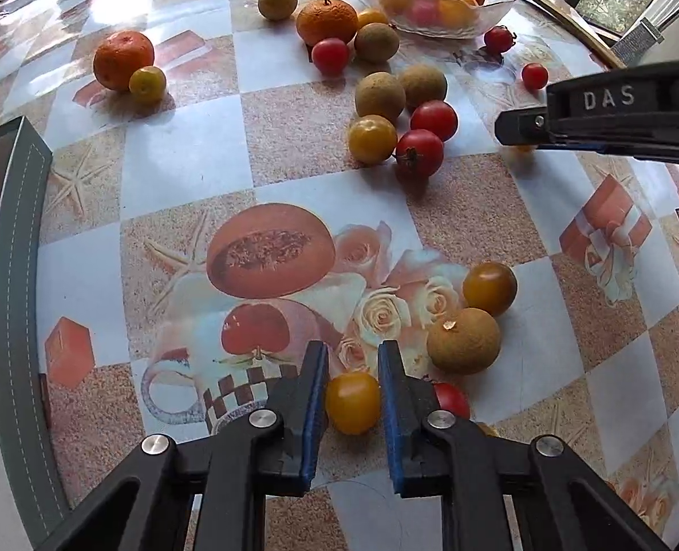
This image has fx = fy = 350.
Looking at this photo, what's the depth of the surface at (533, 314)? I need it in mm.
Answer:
146
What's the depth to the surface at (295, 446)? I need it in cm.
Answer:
7.3
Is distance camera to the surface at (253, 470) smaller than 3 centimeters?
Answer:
no
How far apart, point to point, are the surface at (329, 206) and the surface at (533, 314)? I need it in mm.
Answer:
106
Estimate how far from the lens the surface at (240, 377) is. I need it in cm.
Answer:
12.7
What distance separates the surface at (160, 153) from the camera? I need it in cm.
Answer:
15.2
